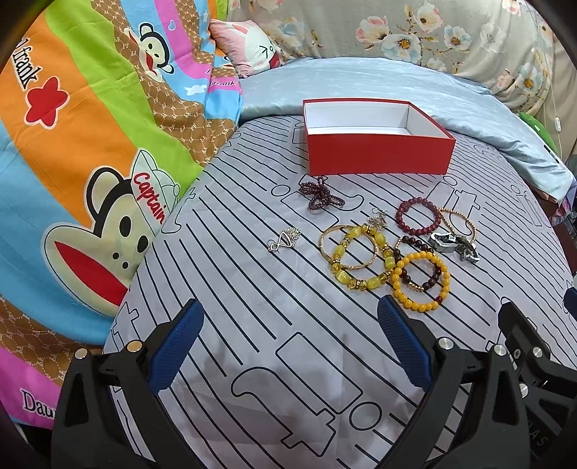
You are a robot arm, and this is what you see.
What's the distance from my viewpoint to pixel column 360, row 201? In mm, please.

approx. 266 millimetres

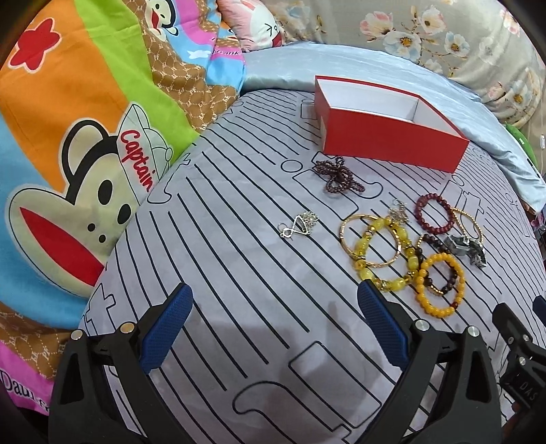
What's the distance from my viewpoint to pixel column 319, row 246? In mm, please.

approx. 180 millimetres

